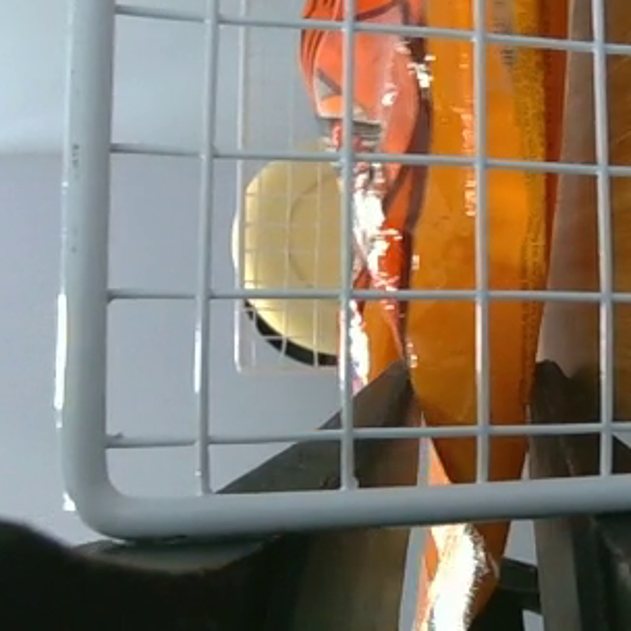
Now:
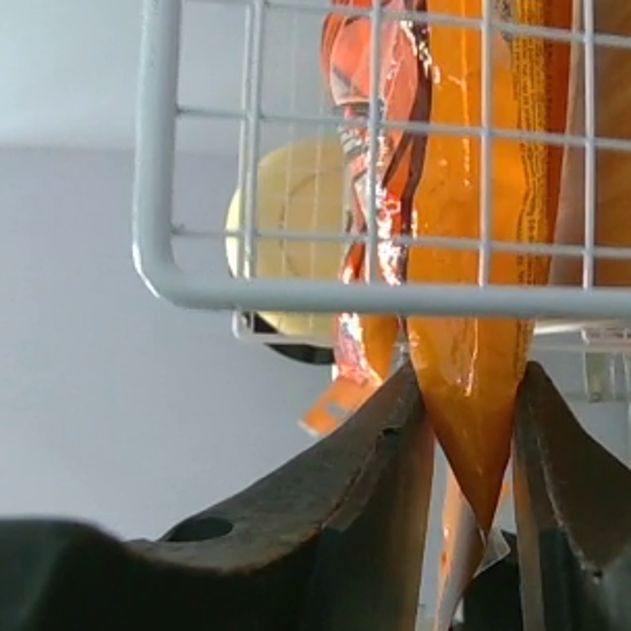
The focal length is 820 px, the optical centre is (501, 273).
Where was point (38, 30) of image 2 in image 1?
[36, 37]
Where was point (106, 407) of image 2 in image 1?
[120, 412]
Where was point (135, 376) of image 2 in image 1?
[148, 381]
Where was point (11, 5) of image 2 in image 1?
[7, 13]
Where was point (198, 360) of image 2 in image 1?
[210, 363]
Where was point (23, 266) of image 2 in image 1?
[33, 272]
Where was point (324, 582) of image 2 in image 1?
on the gripper
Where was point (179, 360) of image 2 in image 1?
[191, 363]
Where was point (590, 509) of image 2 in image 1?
on the gripper
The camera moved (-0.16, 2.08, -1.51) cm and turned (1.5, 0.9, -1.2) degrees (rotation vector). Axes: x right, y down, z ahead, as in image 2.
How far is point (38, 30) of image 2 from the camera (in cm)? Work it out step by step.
Same point in image 1: (36, 37)
Lens distortion: small
Corrected for the turn = (36, 37) rotated by (-1.5, -0.9, 1.2) degrees = (27, 48)
Shift in y = 48 − 30 = 18 px
Pixels from centre = 48 − 273 = -225 px
Depth = (focal length × move down − pixels from centre × move ahead) ÷ shift = (820 × 2.08 − (-225) × (-1.51)) ÷ 18 = (1705.6 − 339.75) ÷ 18 = 1365.85 ÷ 18 = 75.9 cm
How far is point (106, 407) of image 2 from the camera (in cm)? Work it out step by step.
Same point in image 1: (120, 412)
Lens distortion: small
Corrected for the turn = (120, 412) rotated by (-1.5, -0.9, 1.2) degrees = (99, 427)
Shift in y = 427 − 407 = 20 px
Pixels from centre = 427 − 273 = 154 px
Depth = (focal length × move down − pixels from centre × move ahead) ÷ shift = (820 × 2.08 − 154 × (-1.51)) ÷ 20 = (1705.6 − (-232.54)) ÷ 20 = 1938.14 ÷ 20 = 96.9 cm
